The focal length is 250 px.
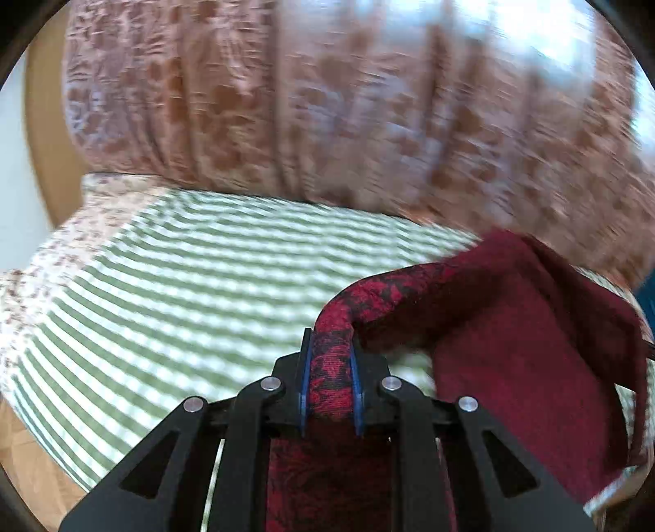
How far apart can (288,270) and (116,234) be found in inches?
15.97

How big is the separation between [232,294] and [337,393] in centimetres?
27.4

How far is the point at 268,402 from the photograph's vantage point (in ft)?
0.227

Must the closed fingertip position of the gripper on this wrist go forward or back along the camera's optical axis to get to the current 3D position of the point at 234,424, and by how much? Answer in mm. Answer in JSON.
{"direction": "back", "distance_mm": 74}

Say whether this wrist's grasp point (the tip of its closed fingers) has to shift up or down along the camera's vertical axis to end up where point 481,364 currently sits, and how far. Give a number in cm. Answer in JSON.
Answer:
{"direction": "down", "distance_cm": 5.6}

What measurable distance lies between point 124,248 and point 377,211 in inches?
20.70

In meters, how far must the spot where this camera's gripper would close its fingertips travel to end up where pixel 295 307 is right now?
0.183

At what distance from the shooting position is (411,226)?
0.463 meters

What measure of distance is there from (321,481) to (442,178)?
1.713 feet

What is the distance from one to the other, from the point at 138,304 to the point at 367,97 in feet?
1.541

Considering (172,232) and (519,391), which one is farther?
(172,232)

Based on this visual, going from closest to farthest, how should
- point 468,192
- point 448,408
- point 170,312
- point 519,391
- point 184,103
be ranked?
point 448,408
point 519,391
point 170,312
point 184,103
point 468,192

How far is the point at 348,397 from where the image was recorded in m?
0.080

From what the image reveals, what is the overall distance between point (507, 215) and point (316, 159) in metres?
0.454

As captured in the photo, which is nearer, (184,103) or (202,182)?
(184,103)

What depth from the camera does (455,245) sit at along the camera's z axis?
43.7cm

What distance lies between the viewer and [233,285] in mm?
332

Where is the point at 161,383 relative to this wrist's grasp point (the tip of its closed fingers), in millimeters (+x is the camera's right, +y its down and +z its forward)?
(-187, 91, 90)

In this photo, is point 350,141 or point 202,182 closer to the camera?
point 350,141

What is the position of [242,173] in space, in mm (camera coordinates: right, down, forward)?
(-178, -210, 481)

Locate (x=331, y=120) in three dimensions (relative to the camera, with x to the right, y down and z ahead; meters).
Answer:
(0.009, -0.256, 0.367)

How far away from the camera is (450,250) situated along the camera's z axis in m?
0.422

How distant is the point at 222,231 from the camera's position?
1.349ft

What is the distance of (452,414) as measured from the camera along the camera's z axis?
63 millimetres

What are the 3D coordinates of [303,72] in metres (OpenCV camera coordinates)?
(-0.034, -0.302, 0.290)

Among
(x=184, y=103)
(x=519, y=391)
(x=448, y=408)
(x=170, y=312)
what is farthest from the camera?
(x=184, y=103)

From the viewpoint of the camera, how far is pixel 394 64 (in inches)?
10.40
